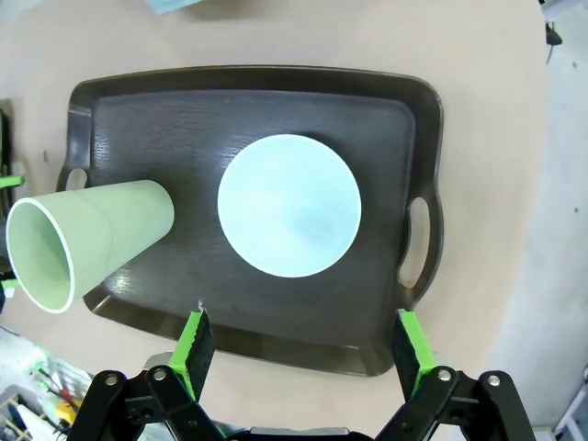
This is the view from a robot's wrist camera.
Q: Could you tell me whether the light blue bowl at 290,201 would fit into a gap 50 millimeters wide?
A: nope
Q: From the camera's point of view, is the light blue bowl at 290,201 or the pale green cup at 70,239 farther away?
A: the light blue bowl
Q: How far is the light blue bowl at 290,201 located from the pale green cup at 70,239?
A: 166 millimeters
